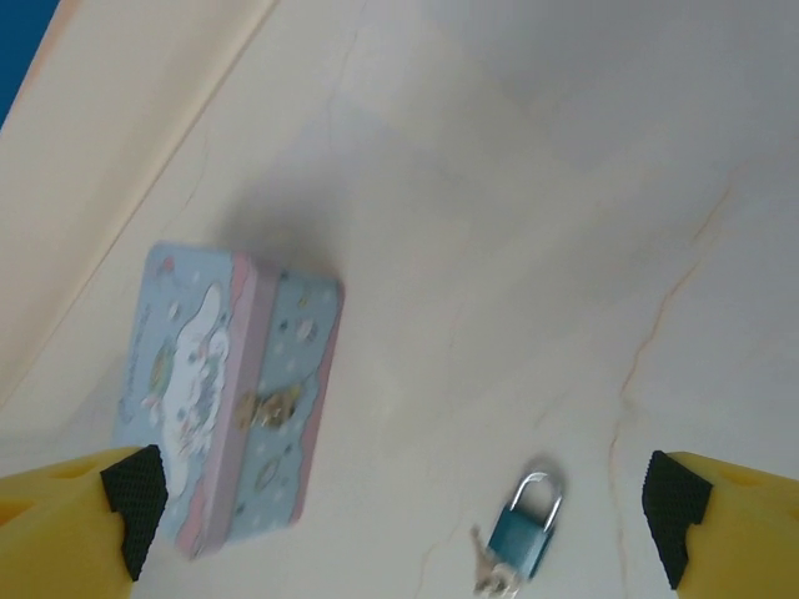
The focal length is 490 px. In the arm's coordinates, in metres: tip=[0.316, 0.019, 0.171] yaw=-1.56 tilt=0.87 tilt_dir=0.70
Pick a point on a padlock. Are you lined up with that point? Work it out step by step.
Padlock: at (519, 539)
Where the gripper would land if it went straight down: (614, 425)
Error right in the image ≈ -0.044 m
Error up in the image ≈ -0.055 m
Image right, in the arm's axes = (cos(yaw), sin(yaw)) = (cos(-1.56), sin(-1.56)) = (0.011, -1.000)
Image up, in the arm's axes = (-sin(yaw), cos(yaw)) = (1.000, 0.011)
Move = error right · image right + error up · image up = -0.044 · (0.011, -1.000) + (-0.055) · (1.000, 0.011) = (-0.055, 0.043) m
Target = tip + move = (0.316, 0.019) + (-0.055, 0.043) = (0.261, 0.062) m
Length of the move = √((-0.055)² + 0.043²) = 0.070 m
Lined up (within 0.02 m)? 0.070 ≥ 0.02, so no
